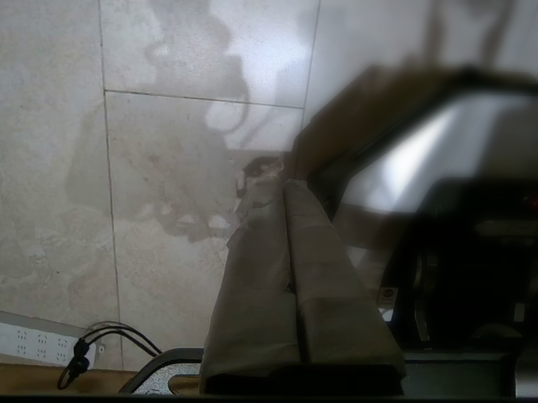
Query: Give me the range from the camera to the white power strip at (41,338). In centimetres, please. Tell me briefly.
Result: Around 75.3 centimeters.
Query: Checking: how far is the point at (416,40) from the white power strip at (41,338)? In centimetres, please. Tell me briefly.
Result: It's about 92.8 centimeters.
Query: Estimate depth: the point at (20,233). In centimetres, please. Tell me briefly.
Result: Around 68.2 centimeters.
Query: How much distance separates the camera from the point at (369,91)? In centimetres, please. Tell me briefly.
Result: Somewhere near 61.1 centimeters.
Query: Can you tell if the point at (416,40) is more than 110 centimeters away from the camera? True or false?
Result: False
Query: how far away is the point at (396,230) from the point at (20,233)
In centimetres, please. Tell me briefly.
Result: Approximately 68.4 centimeters.
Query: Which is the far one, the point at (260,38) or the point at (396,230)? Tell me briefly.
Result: I'd go with the point at (260,38).
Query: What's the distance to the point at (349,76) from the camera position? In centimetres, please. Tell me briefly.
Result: It's roughly 60.1 centimeters from the lens.
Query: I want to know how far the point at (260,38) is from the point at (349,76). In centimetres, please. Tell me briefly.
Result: It's about 15.6 centimeters.
